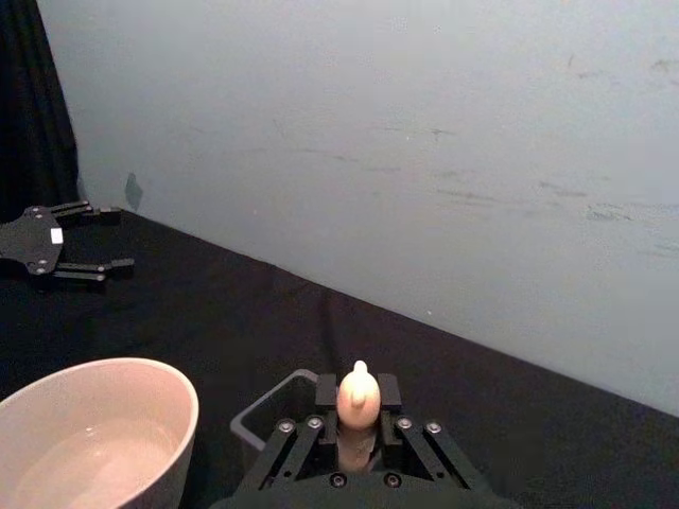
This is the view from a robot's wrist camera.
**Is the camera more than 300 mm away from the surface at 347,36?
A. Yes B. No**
A

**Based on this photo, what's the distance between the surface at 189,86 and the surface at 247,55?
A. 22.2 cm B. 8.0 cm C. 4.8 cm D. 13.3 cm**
D

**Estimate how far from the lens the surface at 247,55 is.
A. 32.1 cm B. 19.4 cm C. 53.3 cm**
C

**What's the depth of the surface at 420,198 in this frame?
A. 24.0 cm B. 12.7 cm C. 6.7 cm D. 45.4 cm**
D

